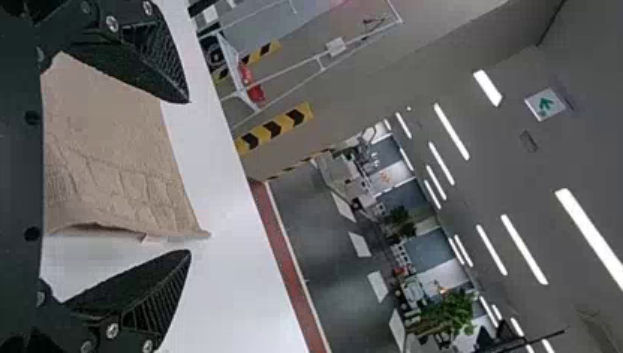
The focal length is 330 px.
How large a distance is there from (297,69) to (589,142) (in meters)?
2.48

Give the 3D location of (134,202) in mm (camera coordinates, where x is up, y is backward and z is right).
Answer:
(-22, -270, -147)

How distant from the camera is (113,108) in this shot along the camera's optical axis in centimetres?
30.6

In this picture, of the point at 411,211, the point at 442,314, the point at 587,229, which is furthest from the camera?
the point at 411,211

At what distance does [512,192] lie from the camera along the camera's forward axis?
472.4 cm

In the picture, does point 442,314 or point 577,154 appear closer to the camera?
point 577,154

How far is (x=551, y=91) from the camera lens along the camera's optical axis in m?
2.67

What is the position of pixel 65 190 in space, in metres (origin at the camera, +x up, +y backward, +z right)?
(-0.009, -0.211, -0.160)

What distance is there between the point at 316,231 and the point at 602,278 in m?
3.22

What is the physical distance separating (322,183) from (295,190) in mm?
2371

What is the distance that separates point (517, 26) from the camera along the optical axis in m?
2.30

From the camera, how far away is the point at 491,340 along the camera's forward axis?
5.36 metres

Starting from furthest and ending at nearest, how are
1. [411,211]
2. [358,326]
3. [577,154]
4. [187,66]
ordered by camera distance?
1. [411,211]
2. [358,326]
3. [577,154]
4. [187,66]

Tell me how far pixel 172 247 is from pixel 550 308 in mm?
7170

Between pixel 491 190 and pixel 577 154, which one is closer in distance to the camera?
pixel 577 154

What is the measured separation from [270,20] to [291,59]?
421 mm

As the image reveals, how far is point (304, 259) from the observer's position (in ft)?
10.84

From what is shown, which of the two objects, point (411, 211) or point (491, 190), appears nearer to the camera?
point (491, 190)

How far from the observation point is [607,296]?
140.98 inches

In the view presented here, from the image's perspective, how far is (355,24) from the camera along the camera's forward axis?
2.33 m

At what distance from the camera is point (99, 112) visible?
0.937 feet

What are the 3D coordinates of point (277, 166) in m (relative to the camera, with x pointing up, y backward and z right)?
(0.088, -2.920, -0.301)

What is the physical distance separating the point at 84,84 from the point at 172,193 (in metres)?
0.12
